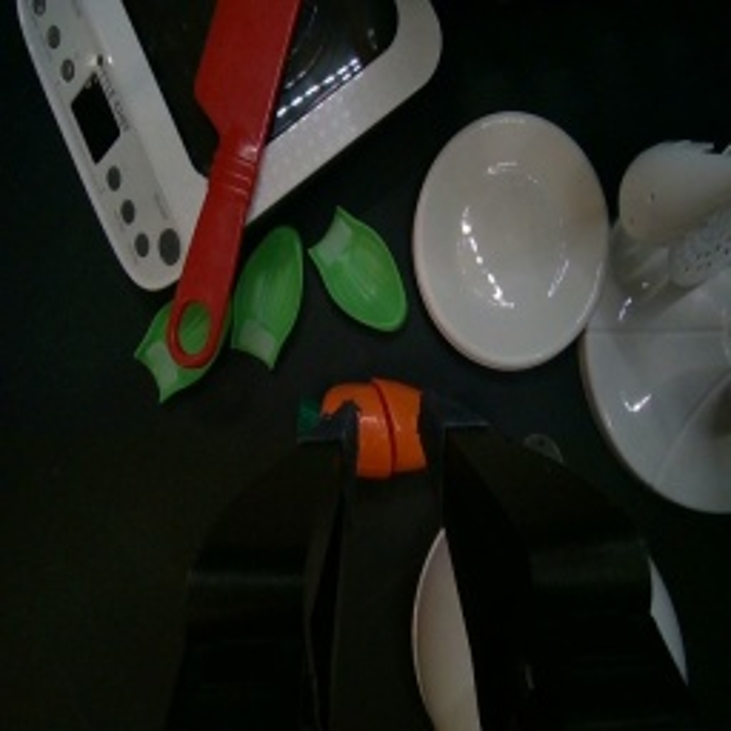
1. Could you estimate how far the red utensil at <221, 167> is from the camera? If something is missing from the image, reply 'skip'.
21.5 cm
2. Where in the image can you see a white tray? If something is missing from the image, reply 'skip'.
<152, 144>
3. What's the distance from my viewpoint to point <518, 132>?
22.5 cm
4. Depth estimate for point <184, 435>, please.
25.3 cm
